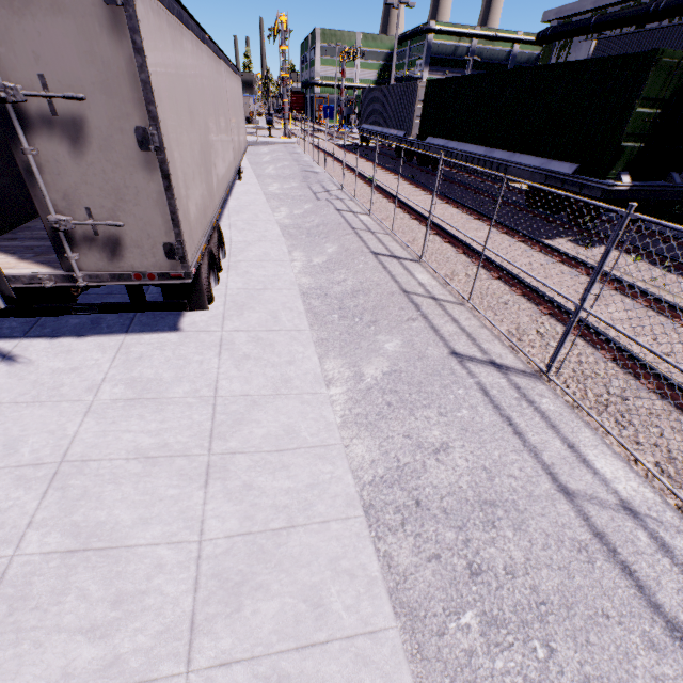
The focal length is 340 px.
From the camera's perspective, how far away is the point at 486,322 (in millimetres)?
5605

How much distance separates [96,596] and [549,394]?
479 cm

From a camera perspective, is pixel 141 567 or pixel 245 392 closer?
pixel 141 567

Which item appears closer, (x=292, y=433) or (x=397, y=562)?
(x=397, y=562)

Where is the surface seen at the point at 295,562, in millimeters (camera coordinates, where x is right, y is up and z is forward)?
(-330, -1573, 2426)

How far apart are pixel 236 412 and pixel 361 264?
5.17 metres

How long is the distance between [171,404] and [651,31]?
2542 centimetres

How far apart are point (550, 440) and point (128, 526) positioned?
4.02 m

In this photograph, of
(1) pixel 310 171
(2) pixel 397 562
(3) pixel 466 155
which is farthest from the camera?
(1) pixel 310 171

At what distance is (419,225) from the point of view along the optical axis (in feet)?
31.9

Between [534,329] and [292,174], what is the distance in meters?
16.4

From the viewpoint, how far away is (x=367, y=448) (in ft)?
12.0

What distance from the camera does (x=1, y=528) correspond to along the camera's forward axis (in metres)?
2.52

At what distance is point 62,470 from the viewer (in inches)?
115

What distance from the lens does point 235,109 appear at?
11258 mm

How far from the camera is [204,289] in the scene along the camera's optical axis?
5.09 metres

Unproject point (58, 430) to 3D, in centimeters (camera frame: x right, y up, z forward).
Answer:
(-272, -85, 327)

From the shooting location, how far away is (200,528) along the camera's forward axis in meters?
2.59

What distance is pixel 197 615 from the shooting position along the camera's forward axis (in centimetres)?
215

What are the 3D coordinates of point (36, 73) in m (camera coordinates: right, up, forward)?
(-2.61, 2.30, 2.93)

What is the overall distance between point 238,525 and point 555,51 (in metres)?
43.7

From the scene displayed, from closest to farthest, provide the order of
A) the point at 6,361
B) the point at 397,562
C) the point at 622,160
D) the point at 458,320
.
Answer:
the point at 397,562 < the point at 6,361 < the point at 458,320 < the point at 622,160

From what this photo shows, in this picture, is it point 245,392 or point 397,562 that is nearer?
point 397,562
